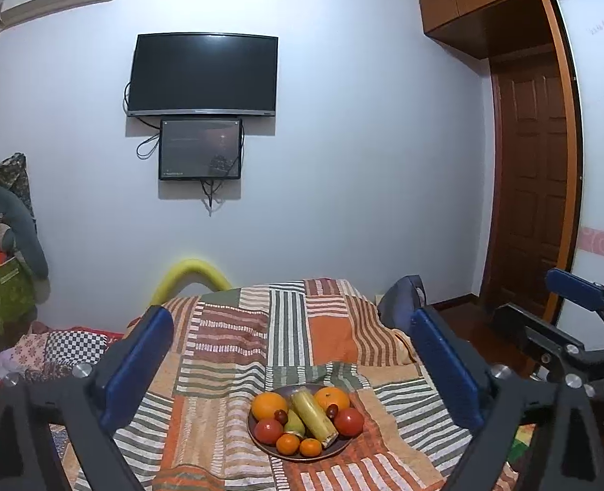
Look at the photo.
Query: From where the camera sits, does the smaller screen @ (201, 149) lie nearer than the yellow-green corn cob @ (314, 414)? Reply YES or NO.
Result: NO
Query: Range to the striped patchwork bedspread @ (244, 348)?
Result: Estimated at 64.5 cm.
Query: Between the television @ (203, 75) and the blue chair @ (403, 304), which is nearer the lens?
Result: I'd say the television.
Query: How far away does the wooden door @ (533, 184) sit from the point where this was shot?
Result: Estimated at 158.7 cm.
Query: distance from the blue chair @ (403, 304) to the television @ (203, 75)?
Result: Approximately 160.9 cm.
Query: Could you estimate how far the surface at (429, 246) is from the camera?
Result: Around 192.2 cm.
